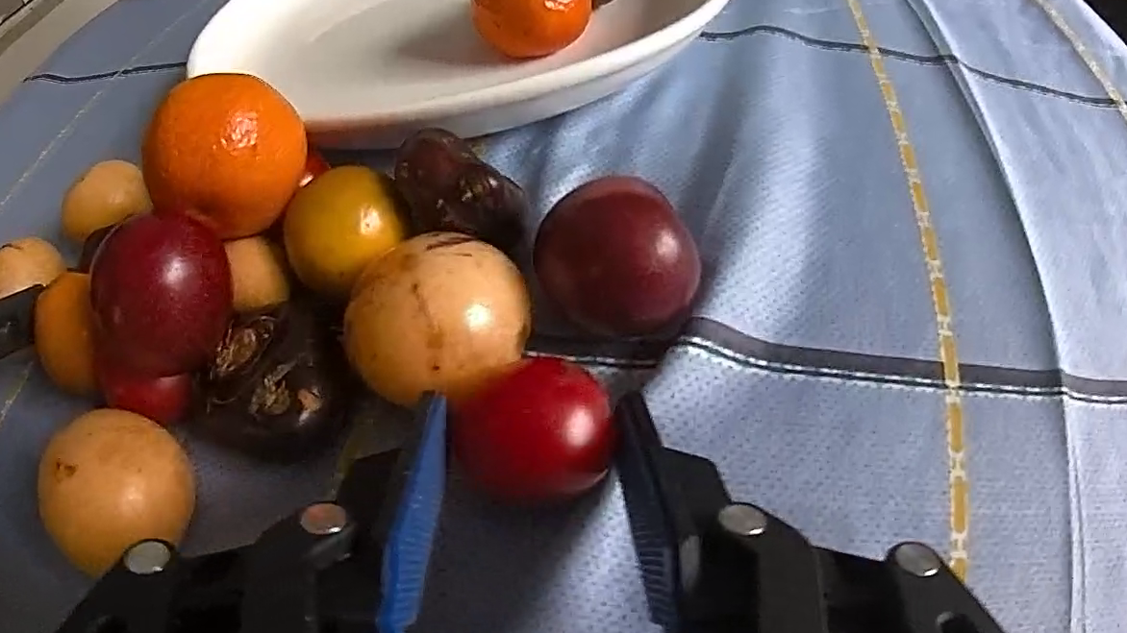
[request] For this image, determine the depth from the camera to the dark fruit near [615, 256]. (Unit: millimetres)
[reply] Approx. 129mm
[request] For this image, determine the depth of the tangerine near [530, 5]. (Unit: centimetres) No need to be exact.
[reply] Approx. 20cm
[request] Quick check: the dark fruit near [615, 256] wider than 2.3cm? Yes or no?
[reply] Yes
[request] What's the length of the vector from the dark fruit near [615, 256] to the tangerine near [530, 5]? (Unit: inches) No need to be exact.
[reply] Approx. 5in
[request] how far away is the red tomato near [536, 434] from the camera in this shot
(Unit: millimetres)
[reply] Approx. 108mm
